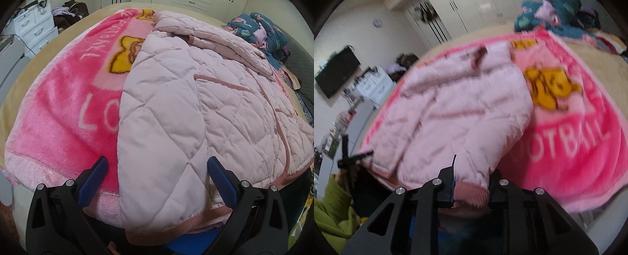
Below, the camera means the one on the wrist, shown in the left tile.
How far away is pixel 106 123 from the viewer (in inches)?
5.14

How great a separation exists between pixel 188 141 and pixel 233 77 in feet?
0.602

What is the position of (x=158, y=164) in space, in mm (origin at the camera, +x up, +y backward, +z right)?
(-31, -90, 2)

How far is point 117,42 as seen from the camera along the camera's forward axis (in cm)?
23.2

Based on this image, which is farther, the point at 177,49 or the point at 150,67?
the point at 177,49

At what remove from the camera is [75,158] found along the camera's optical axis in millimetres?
103

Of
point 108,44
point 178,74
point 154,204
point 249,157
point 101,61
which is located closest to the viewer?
point 154,204

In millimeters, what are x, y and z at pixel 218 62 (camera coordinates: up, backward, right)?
(135, -213, 135)

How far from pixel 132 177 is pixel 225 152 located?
0.098 m

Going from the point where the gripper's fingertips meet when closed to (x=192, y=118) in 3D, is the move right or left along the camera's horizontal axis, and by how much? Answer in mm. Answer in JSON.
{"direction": "right", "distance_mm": 38}

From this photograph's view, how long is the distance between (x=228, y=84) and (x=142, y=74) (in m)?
0.138

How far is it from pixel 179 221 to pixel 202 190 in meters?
0.037

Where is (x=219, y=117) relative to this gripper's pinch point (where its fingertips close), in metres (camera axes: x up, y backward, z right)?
(0.043, -0.001, 0.075)

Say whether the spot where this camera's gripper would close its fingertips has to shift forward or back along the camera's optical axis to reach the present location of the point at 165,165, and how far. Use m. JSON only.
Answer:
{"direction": "back", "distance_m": 0.040}

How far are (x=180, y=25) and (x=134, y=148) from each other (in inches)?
12.09

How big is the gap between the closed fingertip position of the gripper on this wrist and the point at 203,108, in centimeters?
7.7

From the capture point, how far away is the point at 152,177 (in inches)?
3.27

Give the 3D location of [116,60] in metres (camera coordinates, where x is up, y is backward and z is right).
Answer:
(0.126, -0.201, -0.078)

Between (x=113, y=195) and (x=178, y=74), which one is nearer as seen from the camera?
(x=113, y=195)

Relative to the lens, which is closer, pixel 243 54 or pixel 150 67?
pixel 150 67

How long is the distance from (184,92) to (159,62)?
0.224 feet

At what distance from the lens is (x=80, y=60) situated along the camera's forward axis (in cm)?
18.2

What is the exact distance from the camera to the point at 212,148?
11.6 cm

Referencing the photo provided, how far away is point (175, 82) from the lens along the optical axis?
14.9 cm

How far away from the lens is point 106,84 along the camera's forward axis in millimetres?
162

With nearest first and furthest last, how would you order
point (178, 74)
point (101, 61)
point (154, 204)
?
point (154, 204) → point (178, 74) → point (101, 61)

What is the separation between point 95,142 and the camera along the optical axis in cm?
11.7
